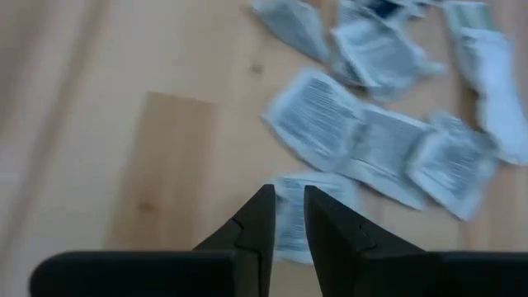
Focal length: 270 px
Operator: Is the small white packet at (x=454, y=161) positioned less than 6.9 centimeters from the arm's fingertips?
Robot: nope
